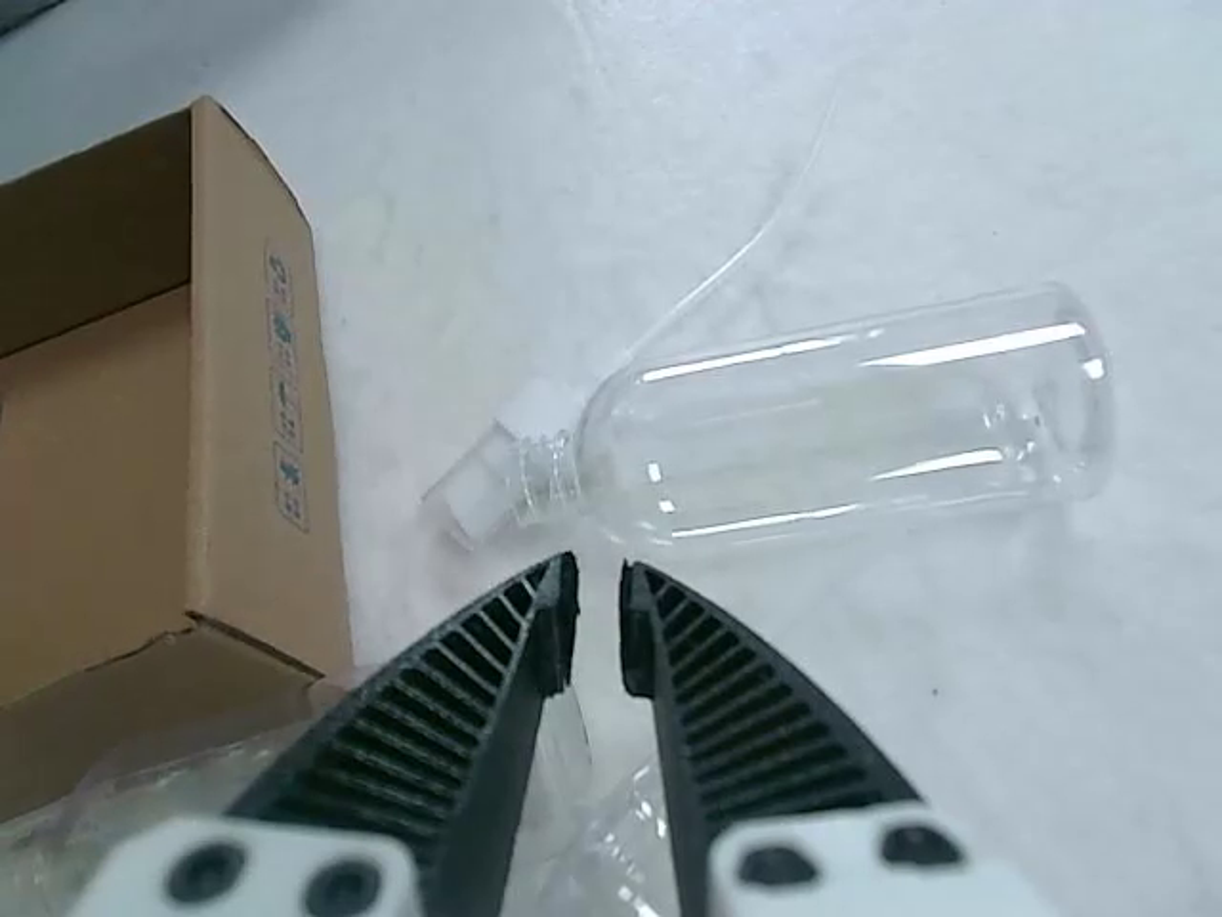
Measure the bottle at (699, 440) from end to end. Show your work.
True size ≈ 15.0 cm
Endpoints: (455, 473), (1108, 385)
Size in the image = √((1108 − 455)² + (473 − 385)²) = 659 px
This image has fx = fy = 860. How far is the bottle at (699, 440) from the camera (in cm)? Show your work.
Distance = focal length × true size ÷ size in the image = 860 × 15.0 ÷ 659 = 19.6 cm
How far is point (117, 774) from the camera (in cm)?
19.0
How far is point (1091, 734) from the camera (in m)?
0.162
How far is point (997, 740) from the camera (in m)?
0.164
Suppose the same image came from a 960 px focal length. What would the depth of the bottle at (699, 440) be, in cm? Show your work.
Distance = focal length × true size ÷ size in the image = 960 × 15.0 ÷ 659 = 21.9 cm
